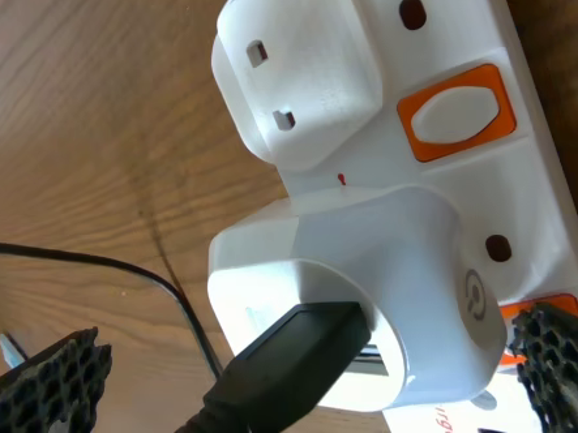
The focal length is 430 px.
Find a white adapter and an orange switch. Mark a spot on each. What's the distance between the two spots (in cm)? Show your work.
White adapter: pixel (403, 277), depth ≈ 7.4 cm
Orange switch: pixel (456, 110), depth ≈ 8.9 cm
Offset across the image ≈ 3.6 cm
Depth offset = 8.9 − 7.4 = 1.5 cm
Distance = √(offset across the image² + depth offset²) = √(3.6² + 1.5²) = 3.9 cm
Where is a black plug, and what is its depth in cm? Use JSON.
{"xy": [286, 348], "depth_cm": 7.0}
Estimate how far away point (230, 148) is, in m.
0.17
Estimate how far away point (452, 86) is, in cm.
8.8
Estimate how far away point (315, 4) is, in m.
0.09
